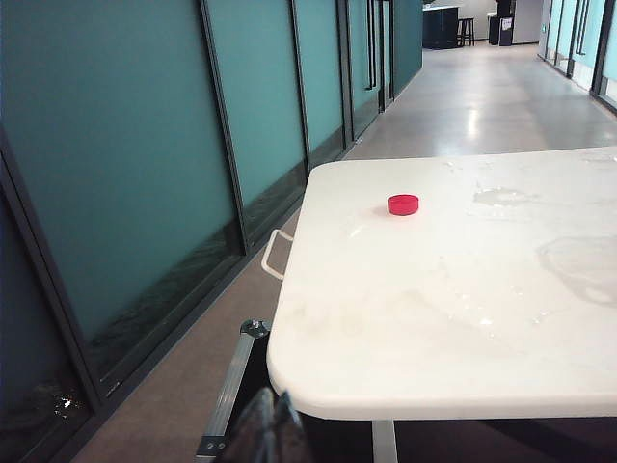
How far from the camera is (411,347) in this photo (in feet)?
0.88

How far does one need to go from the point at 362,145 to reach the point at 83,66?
2.78 m

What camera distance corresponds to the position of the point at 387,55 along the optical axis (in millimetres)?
4706

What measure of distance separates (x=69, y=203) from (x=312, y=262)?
1.00 m

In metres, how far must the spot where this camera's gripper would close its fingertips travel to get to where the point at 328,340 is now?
0.19

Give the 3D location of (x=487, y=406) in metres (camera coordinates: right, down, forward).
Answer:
(0.088, 0.090, 0.228)

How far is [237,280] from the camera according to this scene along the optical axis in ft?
6.41

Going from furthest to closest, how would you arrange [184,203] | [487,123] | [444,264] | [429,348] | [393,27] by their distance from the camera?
[393,27]
[487,123]
[184,203]
[444,264]
[429,348]

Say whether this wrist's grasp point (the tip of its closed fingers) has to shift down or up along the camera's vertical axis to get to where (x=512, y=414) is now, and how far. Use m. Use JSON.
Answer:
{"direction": "down", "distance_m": 0.056}

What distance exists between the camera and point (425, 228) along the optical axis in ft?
1.37

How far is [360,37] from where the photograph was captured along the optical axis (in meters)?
3.79

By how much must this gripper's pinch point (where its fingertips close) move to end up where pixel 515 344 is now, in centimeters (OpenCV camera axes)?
(12.7, 2.9, 16.6)

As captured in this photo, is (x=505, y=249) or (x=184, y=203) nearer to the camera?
(x=505, y=249)

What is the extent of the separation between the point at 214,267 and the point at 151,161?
0.55 metres

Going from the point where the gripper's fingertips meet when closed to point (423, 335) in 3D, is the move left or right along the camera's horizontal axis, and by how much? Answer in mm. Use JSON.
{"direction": "right", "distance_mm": 77}

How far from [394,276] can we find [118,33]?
1.28 m

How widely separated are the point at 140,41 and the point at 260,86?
0.83 m

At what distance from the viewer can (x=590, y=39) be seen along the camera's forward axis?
4593 millimetres

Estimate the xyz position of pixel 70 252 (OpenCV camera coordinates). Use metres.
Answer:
(-0.644, 0.051, 1.152)

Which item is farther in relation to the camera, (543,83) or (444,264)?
(543,83)

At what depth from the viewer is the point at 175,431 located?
1.23m

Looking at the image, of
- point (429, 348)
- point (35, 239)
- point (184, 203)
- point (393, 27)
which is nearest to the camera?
point (429, 348)

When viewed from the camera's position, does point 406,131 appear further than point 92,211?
Yes

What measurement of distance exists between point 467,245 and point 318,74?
277.8 centimetres

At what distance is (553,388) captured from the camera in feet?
0.76

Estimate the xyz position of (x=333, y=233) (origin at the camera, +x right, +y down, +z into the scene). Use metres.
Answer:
(0.016, 0.001, 0.422)

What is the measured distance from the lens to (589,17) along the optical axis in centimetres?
460.3
